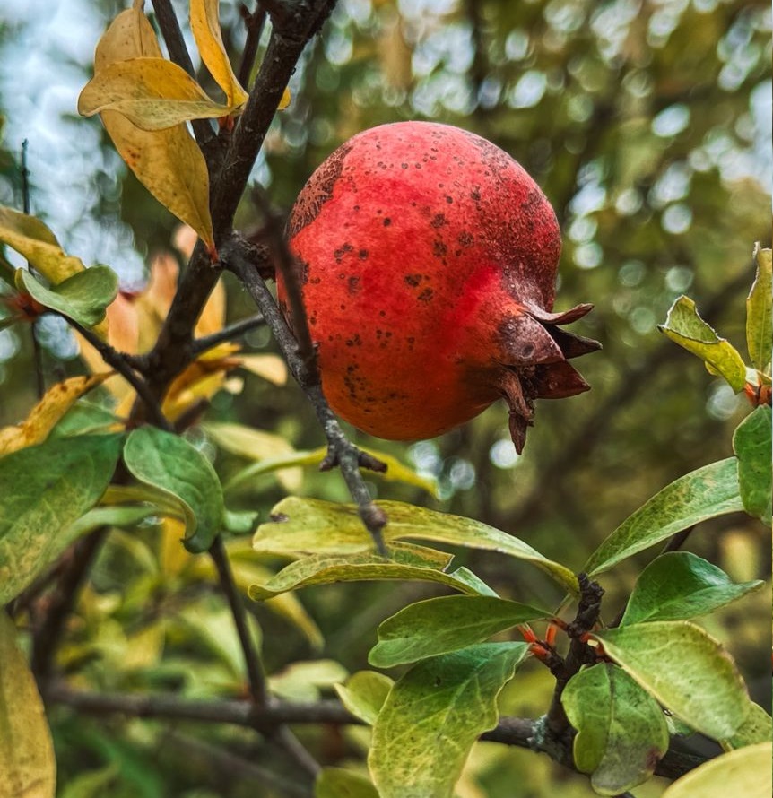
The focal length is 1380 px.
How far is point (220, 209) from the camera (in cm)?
31.9
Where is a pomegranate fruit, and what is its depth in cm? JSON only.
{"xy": [430, 283], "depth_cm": 29.1}
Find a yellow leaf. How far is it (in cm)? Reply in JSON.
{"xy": [159, 147], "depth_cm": 31.5}
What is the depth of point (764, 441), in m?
0.284
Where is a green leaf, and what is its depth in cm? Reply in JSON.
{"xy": [402, 523], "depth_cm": 28.7}
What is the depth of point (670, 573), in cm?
30.0
